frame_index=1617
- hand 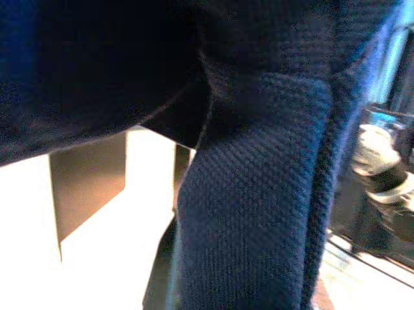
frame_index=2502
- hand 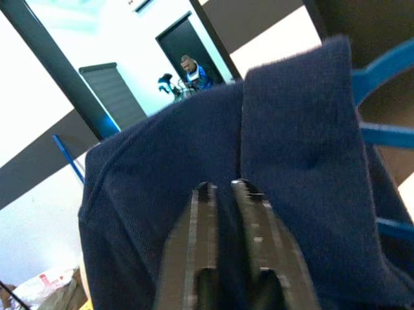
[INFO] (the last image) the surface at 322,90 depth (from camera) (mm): 87
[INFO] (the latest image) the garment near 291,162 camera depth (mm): 95
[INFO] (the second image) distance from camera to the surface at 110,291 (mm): 108
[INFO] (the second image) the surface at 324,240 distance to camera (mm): 88
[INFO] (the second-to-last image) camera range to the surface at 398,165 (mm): 372
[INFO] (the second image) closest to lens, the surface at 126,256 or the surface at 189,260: surface at 189,260
